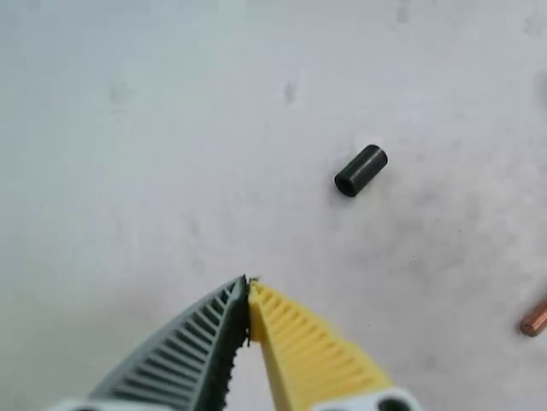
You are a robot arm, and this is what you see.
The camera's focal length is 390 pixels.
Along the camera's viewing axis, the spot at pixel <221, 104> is 12.1 inches out.
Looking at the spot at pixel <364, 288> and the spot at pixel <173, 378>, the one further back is the spot at pixel <364, 288>.
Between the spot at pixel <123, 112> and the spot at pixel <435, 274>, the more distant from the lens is the spot at pixel <123, 112>.
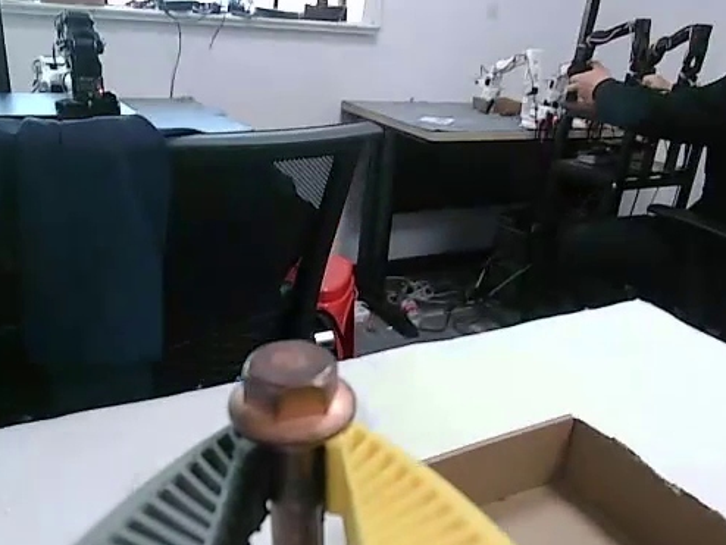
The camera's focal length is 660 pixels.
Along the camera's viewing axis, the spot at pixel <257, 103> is 101.3 inches out.
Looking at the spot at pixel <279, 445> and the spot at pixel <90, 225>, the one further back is the spot at pixel <90, 225>.
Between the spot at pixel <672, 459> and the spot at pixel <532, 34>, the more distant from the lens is the spot at pixel <532, 34>.
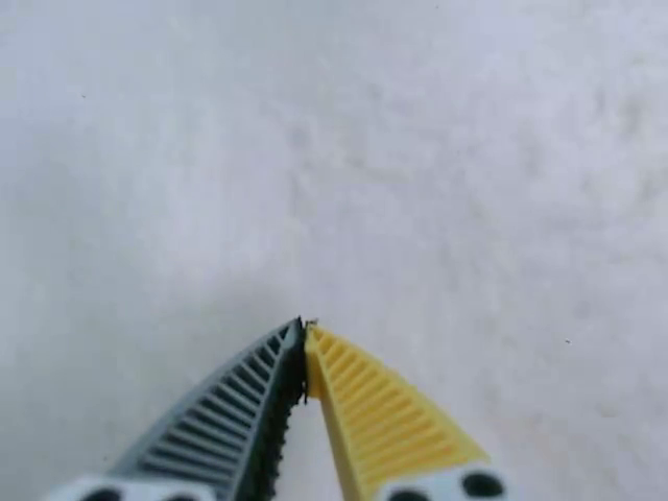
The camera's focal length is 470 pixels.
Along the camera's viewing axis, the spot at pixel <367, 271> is 6.4 inches out.
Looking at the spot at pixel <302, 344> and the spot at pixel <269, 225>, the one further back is the spot at pixel <269, 225>.
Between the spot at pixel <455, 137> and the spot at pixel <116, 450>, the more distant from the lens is the spot at pixel <455, 137>.
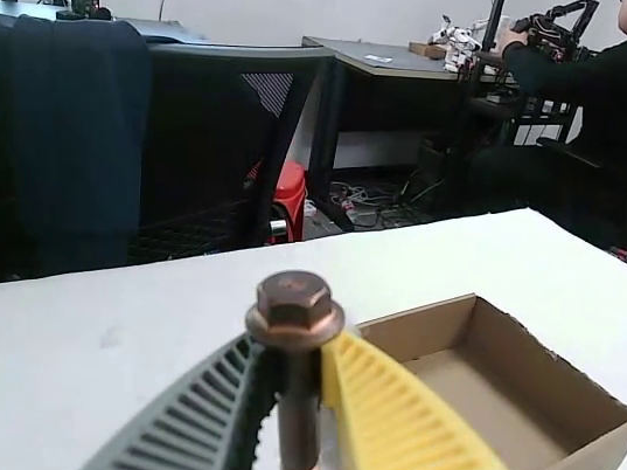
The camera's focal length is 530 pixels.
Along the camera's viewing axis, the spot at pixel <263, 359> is 4.4 inches out.
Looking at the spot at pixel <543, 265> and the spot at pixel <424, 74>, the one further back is the spot at pixel <424, 74>.
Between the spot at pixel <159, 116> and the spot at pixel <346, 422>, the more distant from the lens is the spot at pixel <159, 116>.
